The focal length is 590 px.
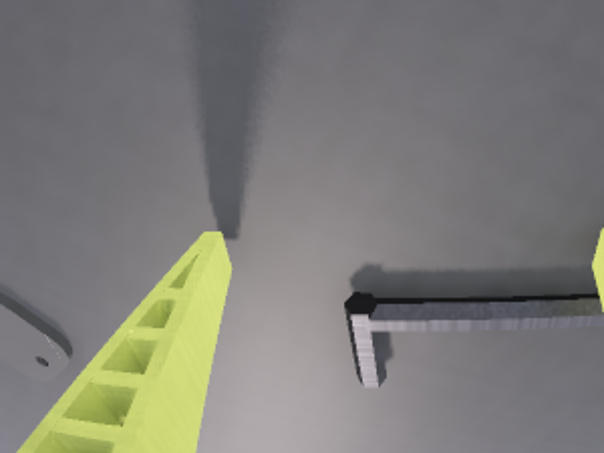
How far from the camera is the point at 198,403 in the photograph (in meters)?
0.085

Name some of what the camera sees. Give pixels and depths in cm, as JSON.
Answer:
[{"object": "hex key", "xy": [456, 315], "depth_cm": 10.0}]

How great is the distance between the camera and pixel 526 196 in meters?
0.087

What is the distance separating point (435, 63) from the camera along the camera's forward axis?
2.94 inches

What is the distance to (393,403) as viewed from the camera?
5.18 inches
